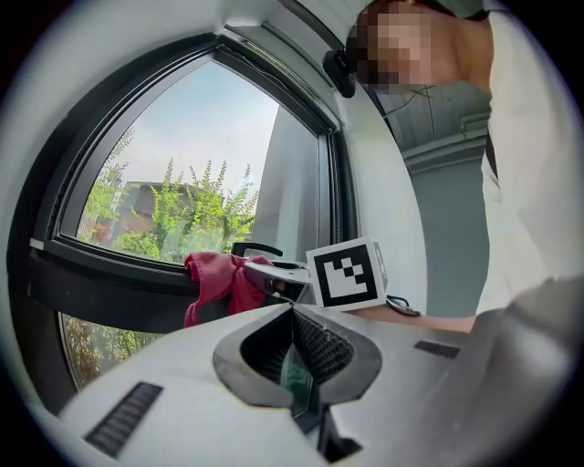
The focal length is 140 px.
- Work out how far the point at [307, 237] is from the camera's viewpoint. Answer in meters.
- 0.571 m
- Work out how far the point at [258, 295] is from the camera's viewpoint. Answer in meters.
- 0.214 m
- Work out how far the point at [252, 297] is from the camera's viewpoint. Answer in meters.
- 0.211 m
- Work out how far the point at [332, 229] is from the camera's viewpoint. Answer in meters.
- 0.494 m
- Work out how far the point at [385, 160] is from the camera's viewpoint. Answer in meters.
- 0.450 m
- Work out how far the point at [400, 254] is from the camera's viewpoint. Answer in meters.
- 0.367 m
